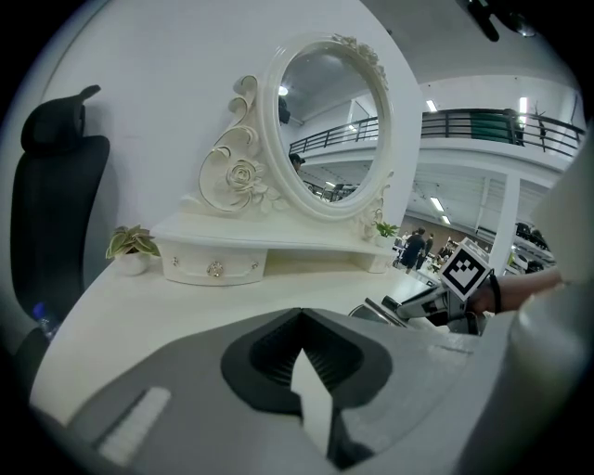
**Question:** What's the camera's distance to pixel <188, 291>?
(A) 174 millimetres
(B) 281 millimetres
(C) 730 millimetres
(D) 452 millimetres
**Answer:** (A) 174 millimetres

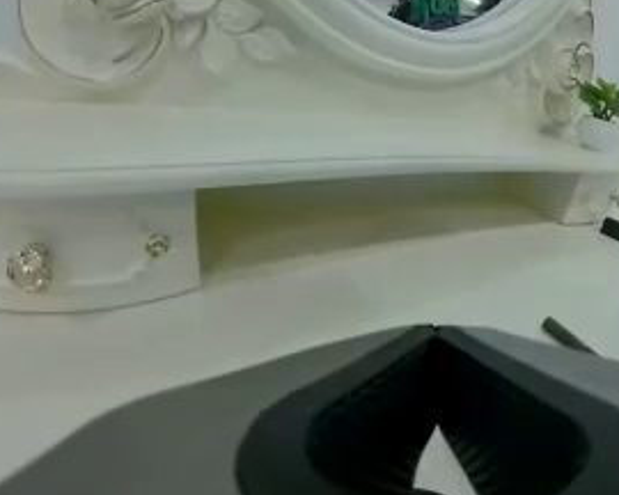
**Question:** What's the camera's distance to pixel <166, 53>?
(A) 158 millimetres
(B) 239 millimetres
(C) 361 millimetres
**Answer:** (B) 239 millimetres

